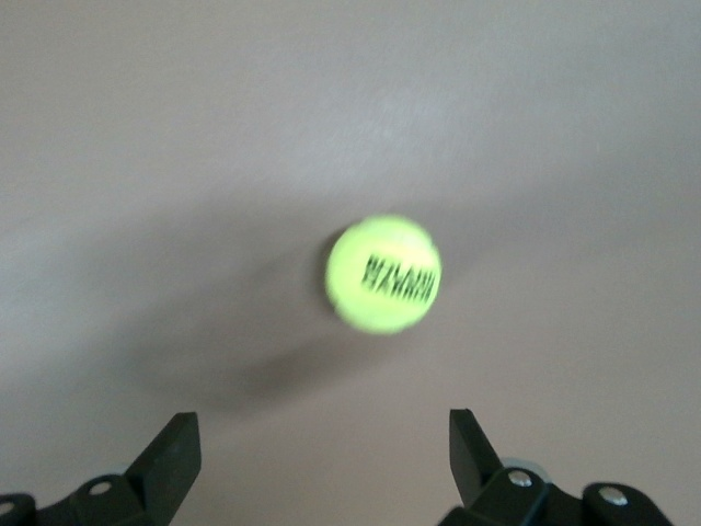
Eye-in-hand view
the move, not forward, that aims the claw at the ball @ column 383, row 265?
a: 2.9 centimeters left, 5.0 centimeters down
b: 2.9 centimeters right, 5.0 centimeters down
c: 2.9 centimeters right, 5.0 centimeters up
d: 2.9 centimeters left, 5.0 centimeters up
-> c
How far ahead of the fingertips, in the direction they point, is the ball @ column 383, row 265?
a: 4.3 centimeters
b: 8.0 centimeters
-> b
